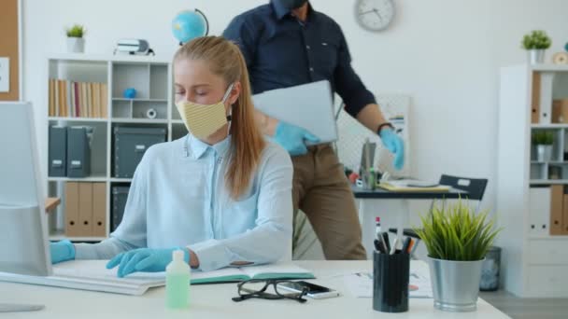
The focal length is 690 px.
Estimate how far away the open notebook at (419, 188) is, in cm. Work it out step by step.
Opposite edges: (378, 186), (448, 186)
Physical size ~ 39.0 cm
Size in pixels = 448 - 378 = 70 px
Depth = focal length * physical size / size in pixels = 690 * 39.0 / 70 = 384.4 cm
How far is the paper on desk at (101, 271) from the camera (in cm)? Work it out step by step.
Opposite edges: (53, 266), (165, 275)
Physical size ~ 23.5 cm
Size in pixels = sqrt((165 - 53)**2 + (275 - 266)**2) = 112 px
Depth = focal length * physical size / size in pixels = 690 * 23.5 / 112 = 144.8 cm
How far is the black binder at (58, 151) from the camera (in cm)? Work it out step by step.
Opposite edges: (58, 125), (57, 177)
Physical size ~ 30.6 cm
Size in pixels = sqrt((58 - 57)**2 + (177 - 125)**2) = 52 px
Depth = focal length * physical size / size in pixels = 690 * 30.6 / 52 = 406.0 cm
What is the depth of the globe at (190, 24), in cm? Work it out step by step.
Opposite edges: (172, 33), (207, 19)
Physical size ~ 22.1 cm
Size in pixels = sqrt((207 - 172)**2 + (33 - 19)**2) = 38 px
Depth = focal length * physical size / size in pixels = 690 * 22.1 / 38 = 401.3 cm
